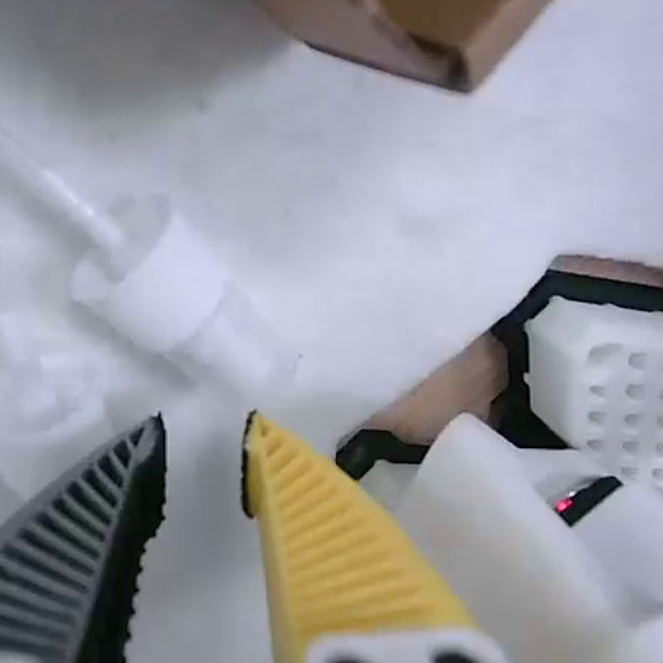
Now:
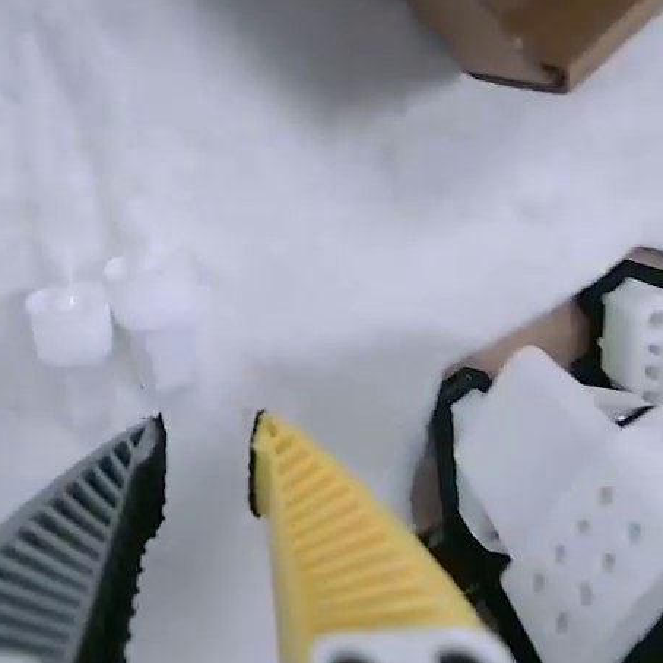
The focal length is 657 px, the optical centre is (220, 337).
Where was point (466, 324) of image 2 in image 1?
[361, 379]
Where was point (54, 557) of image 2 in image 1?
on the gripper
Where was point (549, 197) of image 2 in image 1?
[450, 207]
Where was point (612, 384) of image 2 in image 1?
[546, 431]
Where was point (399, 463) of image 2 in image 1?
hidden
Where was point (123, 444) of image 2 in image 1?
on the gripper
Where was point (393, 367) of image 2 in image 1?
hidden
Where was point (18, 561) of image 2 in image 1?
on the gripper
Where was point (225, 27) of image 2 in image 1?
out of view
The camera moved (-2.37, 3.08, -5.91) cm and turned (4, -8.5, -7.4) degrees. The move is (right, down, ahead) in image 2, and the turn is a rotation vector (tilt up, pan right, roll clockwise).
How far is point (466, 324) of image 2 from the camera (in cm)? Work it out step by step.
In image 1: (361, 379)
Lens distortion: small
Without the rotation = (361, 379) rotated by (-4, 8.5, 7.4) degrees = (458, 454)
Disparity in y = 454 - 324 = 130 px
Pixels from centre = 454 - 337 = 117 px
Depth = (focal length × move down - pixels from centre × move ahead) / disparity = (657 × 3.08 - 117 × (-5.91)) / 130 = (2023.56 - (-691.47)) / 130 = 2715.03 / 130 = 20.9 cm
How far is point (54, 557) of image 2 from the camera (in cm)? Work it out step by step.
In image 1: it moves with the camera, so can't triangulate
Depth ≈ 9.3 cm
